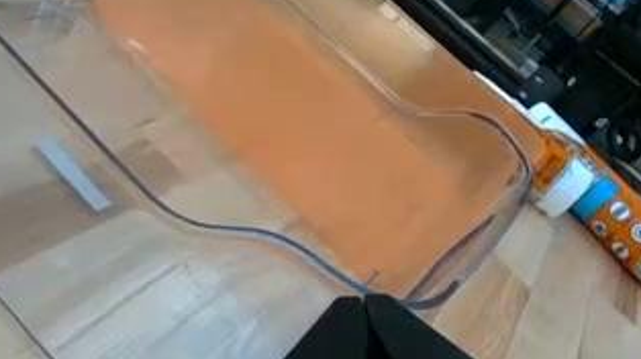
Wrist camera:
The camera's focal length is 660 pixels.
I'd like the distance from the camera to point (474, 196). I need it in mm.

Around 314 millimeters

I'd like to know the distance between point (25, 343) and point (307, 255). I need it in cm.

Around 14.9 centimeters

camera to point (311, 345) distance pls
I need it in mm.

Around 84 millimeters

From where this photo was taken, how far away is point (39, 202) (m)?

Around 0.252 meters

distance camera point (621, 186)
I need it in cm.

Around 57.6 centimeters

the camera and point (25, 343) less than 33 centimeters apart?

Yep

